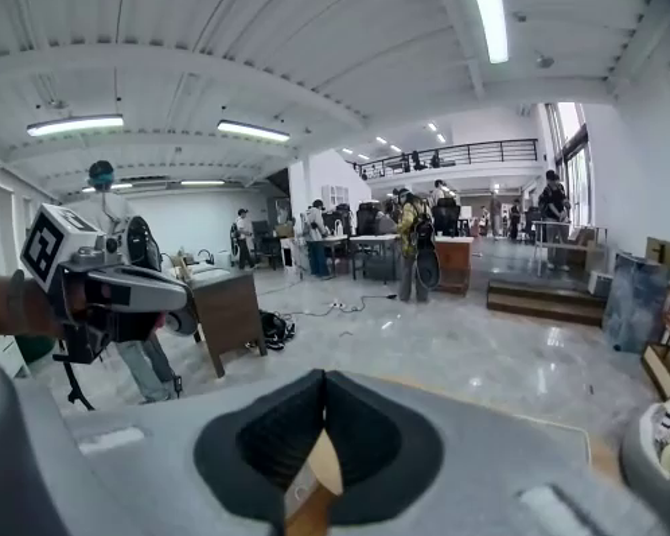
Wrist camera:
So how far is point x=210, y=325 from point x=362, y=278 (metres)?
About 2.985 metres apart.
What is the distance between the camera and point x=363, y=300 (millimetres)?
Estimated at 2879 millimetres.
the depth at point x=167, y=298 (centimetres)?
About 16.0 centimetres from the camera.
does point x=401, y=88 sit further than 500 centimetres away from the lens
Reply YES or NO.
NO
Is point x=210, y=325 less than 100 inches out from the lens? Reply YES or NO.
YES
